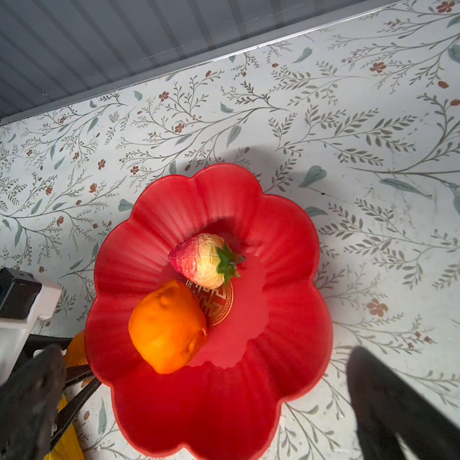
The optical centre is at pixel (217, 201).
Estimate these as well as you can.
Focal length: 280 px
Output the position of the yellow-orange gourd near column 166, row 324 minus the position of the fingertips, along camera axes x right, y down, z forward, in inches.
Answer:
(-1.4, 2.0, 6.2)
